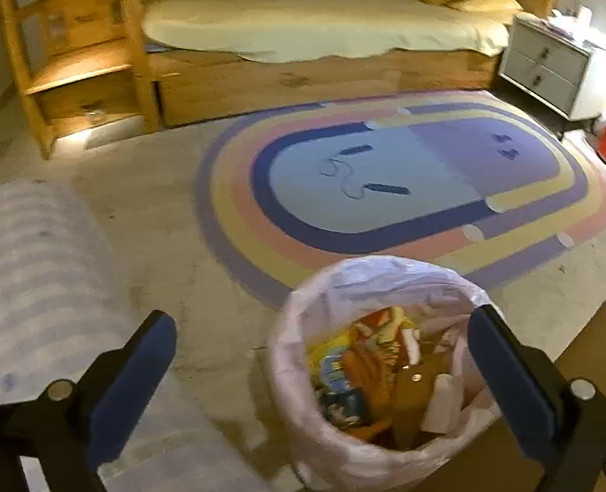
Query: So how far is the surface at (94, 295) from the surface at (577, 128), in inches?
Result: 73.4
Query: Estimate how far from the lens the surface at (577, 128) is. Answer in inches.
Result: 50.5
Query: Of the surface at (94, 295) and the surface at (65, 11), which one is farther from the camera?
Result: surface at (65, 11)
